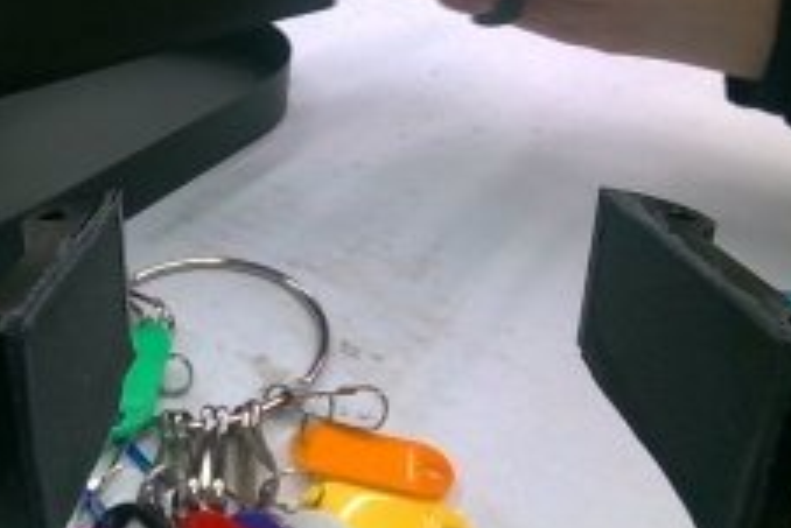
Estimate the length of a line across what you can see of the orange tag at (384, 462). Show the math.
Real size ≈ 4.8 cm
Opposite edges: (292, 442), (452, 477)
Size in the image = √((452 - 292)² + (477 - 442)²) = 164 px
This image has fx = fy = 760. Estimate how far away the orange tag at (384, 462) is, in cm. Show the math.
Distance from the camera = focal length · real size / size in the image = 760 · 4.8 / 164 = 22.2 cm
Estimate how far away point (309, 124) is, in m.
0.405
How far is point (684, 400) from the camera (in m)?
0.085
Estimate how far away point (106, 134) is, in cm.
38.5
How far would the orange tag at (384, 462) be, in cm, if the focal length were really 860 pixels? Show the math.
Distance from the camera = focal length · real size / size in the image = 860 · 4.8 / 164 = 25.2 cm
